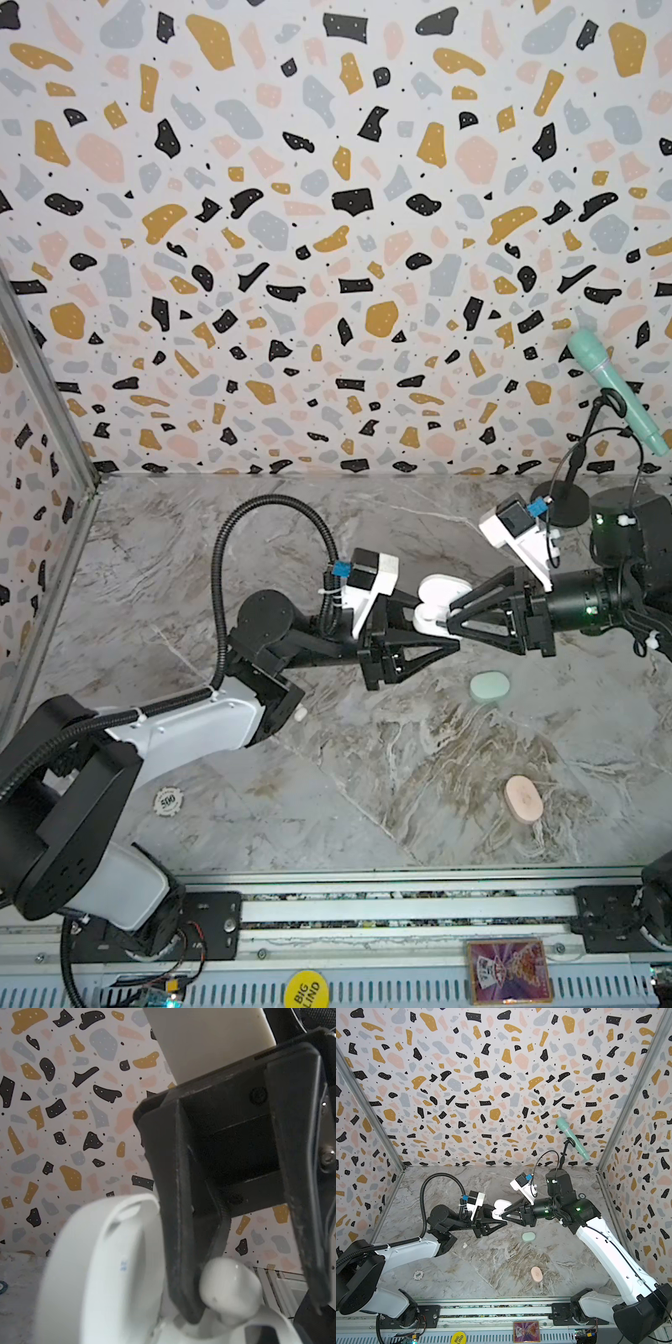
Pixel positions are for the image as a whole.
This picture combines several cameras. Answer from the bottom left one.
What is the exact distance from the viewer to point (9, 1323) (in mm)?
506

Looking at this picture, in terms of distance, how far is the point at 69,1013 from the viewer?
0.640 m

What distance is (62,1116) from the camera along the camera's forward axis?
69.1 cm

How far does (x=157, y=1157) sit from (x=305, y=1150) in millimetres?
54

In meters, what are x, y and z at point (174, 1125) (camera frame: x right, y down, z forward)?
(0.004, -0.019, 0.118)

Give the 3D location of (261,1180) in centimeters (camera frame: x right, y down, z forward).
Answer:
(4.8, 0.2, 14.0)

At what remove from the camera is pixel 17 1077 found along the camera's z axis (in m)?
0.678

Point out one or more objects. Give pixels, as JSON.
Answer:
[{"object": "white earbud", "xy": [228, 1292]}]

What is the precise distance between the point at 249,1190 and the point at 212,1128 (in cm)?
3.7

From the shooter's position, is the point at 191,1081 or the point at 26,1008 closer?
the point at 191,1081

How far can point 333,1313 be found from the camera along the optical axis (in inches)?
13.66

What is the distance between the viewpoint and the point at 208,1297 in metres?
0.082

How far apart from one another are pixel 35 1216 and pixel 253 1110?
72.2 centimetres

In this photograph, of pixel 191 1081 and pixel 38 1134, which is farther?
pixel 38 1134

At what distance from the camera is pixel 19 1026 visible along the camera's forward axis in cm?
65.3

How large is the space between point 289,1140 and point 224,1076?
0.150 ft

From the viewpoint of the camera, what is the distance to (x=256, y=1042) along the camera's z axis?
12.2 centimetres

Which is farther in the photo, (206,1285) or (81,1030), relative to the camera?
(81,1030)
